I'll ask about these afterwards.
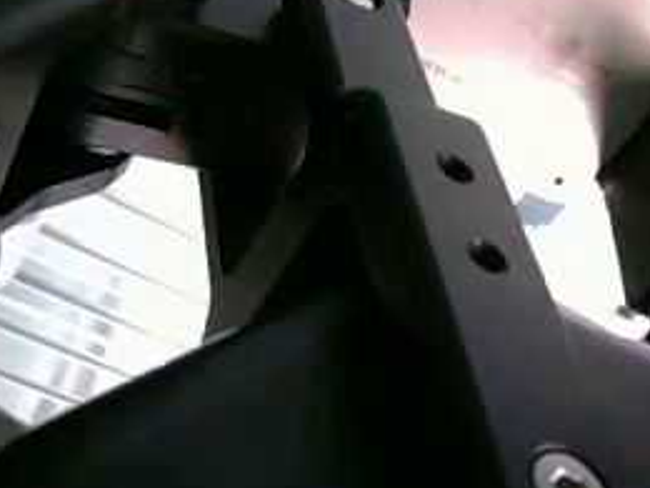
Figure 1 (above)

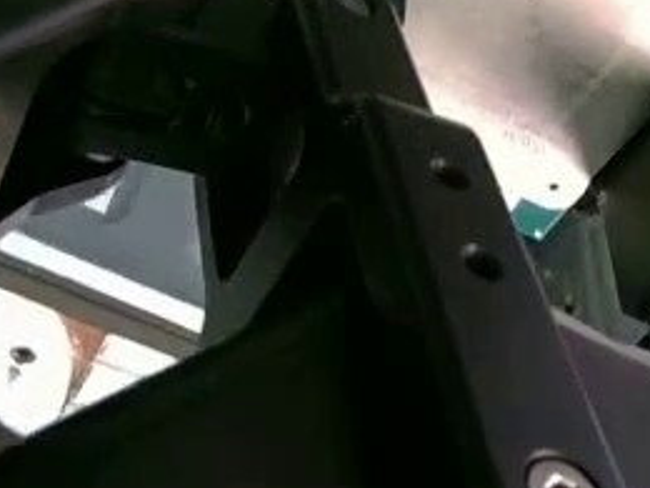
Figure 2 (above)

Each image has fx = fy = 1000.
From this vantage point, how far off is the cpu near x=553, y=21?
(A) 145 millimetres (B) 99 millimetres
(A) 145 millimetres
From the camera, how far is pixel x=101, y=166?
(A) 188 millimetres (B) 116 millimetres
(B) 116 millimetres
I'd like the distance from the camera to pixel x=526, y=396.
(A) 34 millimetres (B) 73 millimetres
(B) 73 millimetres
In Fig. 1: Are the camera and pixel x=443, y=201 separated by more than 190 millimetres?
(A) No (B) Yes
(A) No
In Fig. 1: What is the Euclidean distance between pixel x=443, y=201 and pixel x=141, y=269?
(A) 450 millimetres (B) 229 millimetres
(A) 450 millimetres
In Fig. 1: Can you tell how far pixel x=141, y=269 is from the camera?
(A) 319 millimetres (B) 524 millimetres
(B) 524 millimetres
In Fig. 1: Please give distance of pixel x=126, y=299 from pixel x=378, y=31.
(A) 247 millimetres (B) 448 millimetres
(B) 448 millimetres
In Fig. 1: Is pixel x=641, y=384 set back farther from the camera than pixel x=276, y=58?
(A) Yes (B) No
(B) No
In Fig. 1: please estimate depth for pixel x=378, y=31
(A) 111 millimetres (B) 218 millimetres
(A) 111 millimetres
